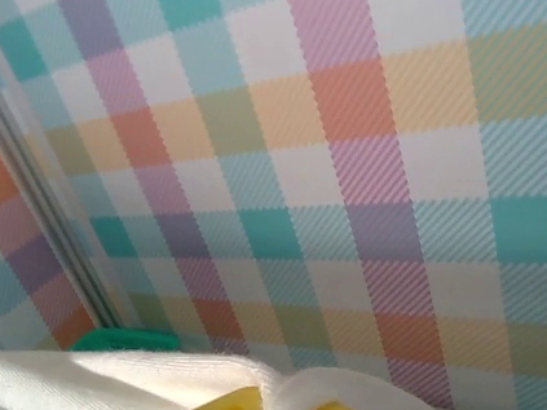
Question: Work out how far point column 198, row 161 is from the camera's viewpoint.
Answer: About 74.5cm

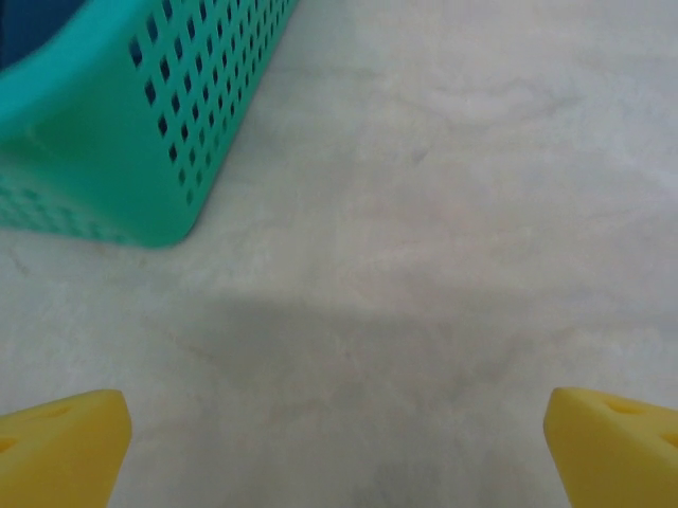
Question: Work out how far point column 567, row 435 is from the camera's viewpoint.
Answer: About 8.6cm

